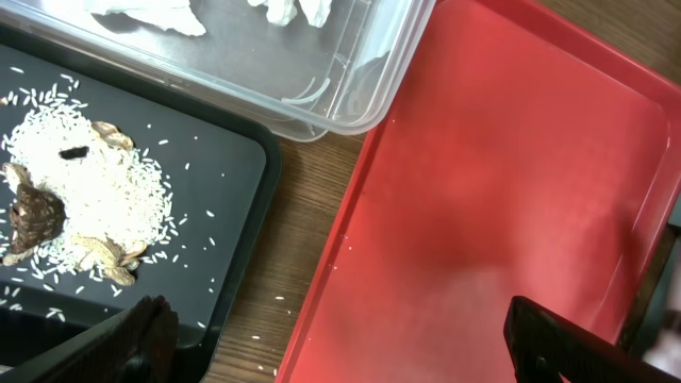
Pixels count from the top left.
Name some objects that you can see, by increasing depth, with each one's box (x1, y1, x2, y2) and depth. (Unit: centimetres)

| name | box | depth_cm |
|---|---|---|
| small black object | [60, 147, 89, 160] | 22.4 |
| white rice pile | [5, 104, 172, 272] | 23.2 |
| black tray | [0, 24, 281, 382] | 24.9 |
| clear plastic container | [0, 0, 435, 141] | 25.1 |
| red tray | [278, 0, 681, 383] | 29.6 |

